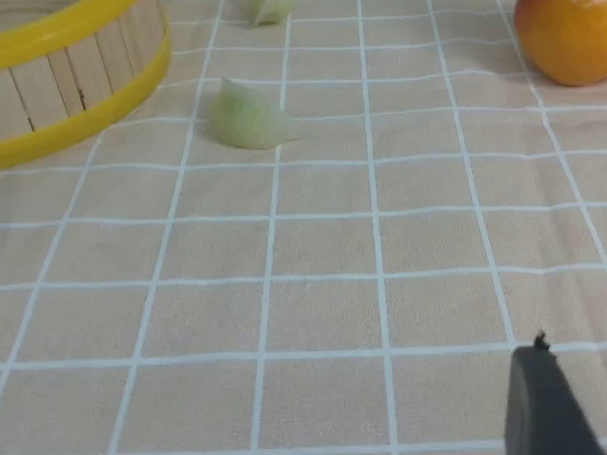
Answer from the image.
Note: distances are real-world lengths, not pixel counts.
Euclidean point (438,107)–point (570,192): 9.3 centimeters.
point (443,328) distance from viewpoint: 27.1 centimeters.
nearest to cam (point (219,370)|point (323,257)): Point (219,370).
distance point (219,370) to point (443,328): 8.8 centimeters.
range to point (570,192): 32.5 centimeters.
